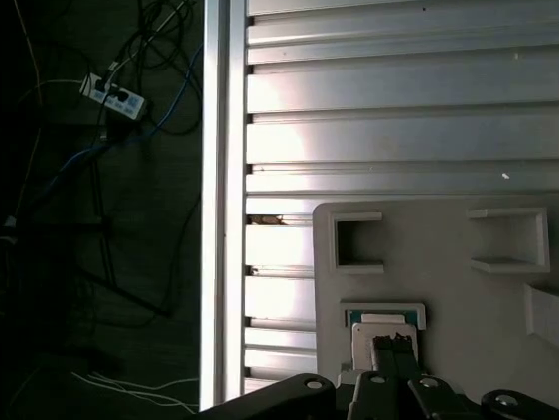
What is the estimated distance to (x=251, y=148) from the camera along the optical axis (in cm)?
30.4

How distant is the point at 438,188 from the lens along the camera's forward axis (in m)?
0.27

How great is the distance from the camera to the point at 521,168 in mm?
263

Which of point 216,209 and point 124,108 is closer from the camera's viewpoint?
point 216,209

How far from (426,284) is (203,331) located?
0.17 meters

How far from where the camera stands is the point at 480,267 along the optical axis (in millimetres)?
249

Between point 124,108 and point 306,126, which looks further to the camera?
point 124,108

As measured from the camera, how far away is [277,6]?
11.95 inches

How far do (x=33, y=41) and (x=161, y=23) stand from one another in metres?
0.48

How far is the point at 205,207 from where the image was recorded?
0.31 meters

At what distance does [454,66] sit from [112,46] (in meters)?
1.21

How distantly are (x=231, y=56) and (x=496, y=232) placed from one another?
0.23 m

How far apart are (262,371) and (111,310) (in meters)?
1.03

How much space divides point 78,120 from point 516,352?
1.30 metres

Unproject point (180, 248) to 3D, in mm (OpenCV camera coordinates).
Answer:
(-290, 113, 1144)

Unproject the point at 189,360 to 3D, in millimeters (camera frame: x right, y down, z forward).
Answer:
(-260, 434, 1125)

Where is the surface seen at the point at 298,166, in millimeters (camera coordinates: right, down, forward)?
(14, -33, 297)

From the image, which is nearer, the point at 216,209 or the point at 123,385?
the point at 216,209

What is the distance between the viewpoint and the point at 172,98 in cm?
116.6

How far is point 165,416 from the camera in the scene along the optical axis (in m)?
1.13

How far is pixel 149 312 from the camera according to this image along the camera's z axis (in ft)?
3.79
